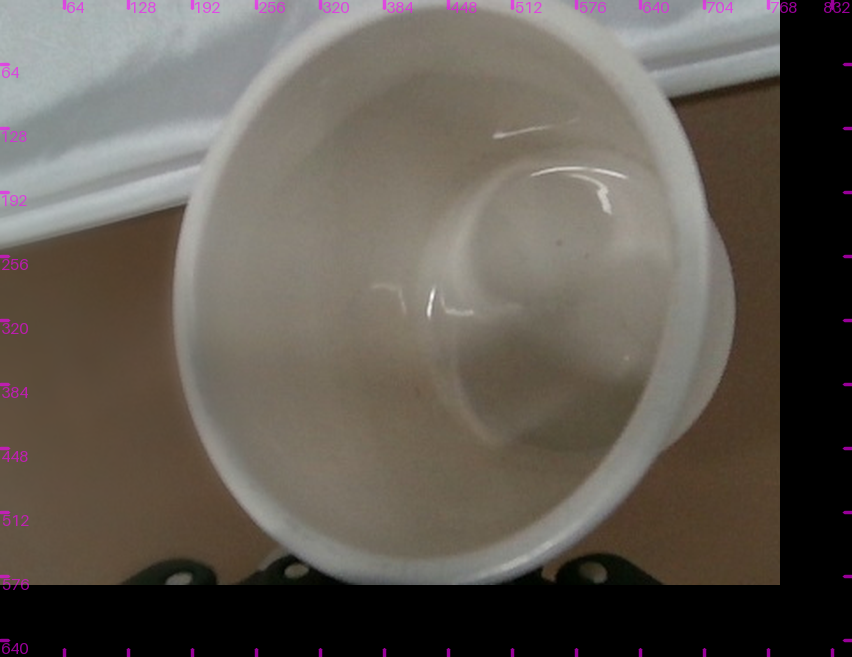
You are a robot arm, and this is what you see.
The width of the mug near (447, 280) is 9.1 cm.
